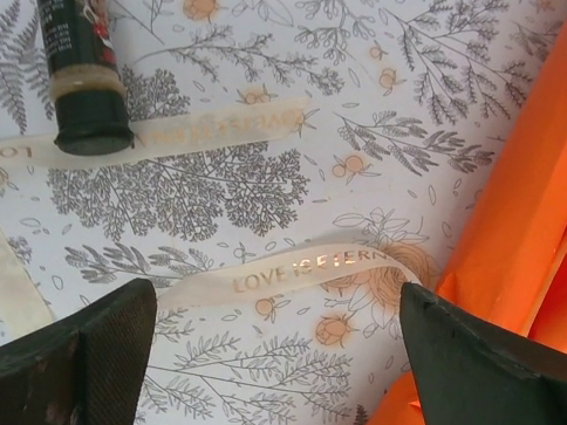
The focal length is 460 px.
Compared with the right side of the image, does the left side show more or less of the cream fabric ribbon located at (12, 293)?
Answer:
more
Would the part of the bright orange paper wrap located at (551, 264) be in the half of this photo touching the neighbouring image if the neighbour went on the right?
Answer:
yes
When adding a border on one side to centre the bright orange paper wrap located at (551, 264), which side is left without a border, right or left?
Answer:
left
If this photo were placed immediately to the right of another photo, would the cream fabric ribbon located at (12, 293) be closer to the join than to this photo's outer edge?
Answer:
yes
